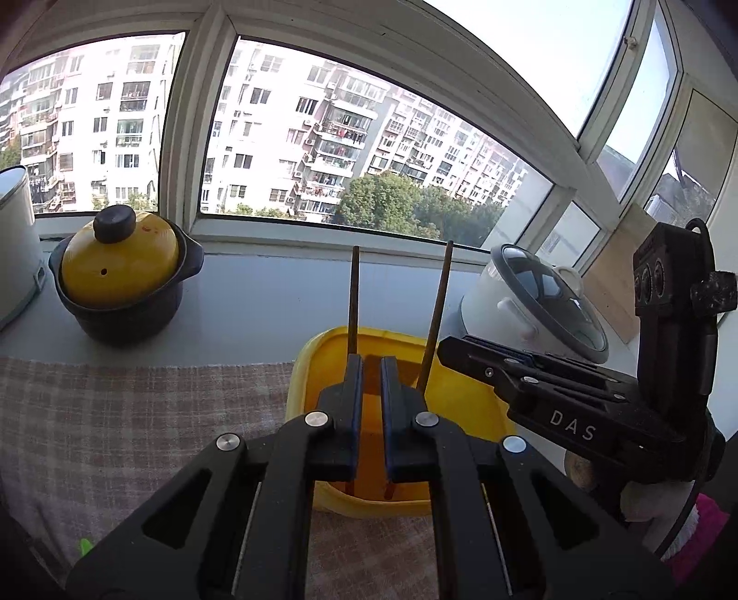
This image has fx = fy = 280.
Prompt: closest to cam between the surface at column 467, row 232 and the surface at column 156, row 315?
Response: the surface at column 156, row 315

Prompt: I need to know which of the surface at column 428, row 209 and the surface at column 258, row 70 is farther from the camera.
Response: the surface at column 428, row 209

Prompt: is the camera less than 800 millimeters away from the surface at column 474, row 88
Return a boolean.
Response: true

Prompt: Let me know whether the surface at column 400, row 275 is farther from the camera than 900 millimeters. Return a boolean.
Response: false

Prompt: need distance the surface at column 474, row 88 to the surface at column 428, row 209
Response: roughly 285 millimeters

Prompt: How far into the scene is the surface at column 189, row 252, counting from the camera?
Response: roughly 253 millimeters

Prompt: Roughly how far is the surface at column 258, row 70 from the surface at column 156, row 315 in the actual scene?
Response: roughly 327 millimeters

